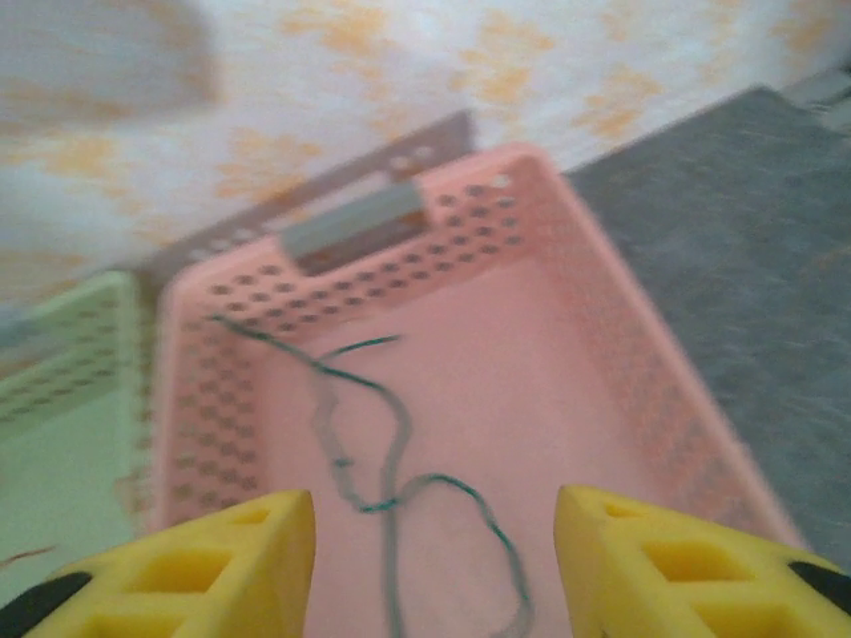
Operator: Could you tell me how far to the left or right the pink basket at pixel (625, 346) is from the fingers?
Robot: Probably 84 millimeters to the right.
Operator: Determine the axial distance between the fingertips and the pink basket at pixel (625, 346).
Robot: Looks like 127 millimeters.
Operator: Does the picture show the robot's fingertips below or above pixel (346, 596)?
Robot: In the picture, the robot's fingertips are above pixel (346, 596).
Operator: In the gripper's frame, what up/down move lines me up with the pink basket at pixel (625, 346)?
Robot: Go 38 millimeters down.
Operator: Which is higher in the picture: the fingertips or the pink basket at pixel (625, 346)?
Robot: The pink basket at pixel (625, 346) is higher in the picture.
